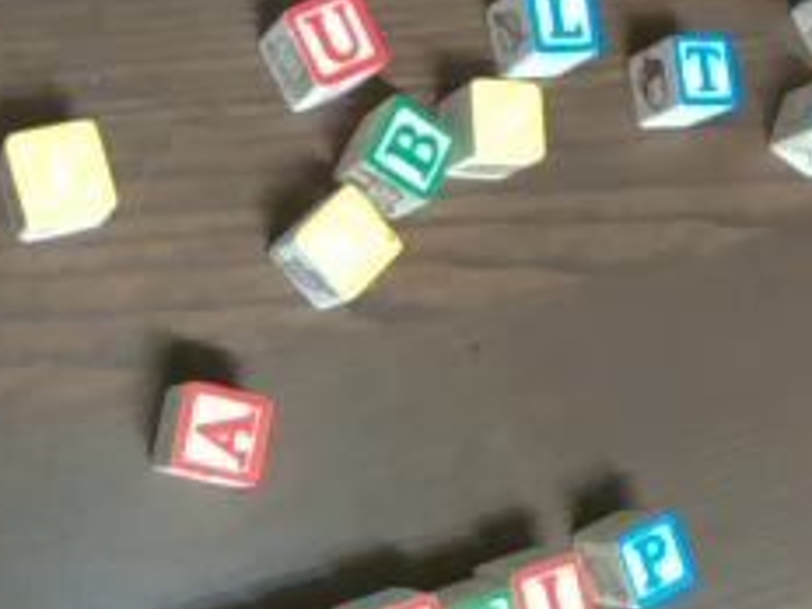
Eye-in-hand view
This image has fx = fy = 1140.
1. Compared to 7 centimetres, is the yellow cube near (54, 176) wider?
no
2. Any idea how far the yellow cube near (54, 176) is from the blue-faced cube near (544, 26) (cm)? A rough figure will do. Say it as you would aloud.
twenty centimetres
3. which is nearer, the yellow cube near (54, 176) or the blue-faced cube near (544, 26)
the yellow cube
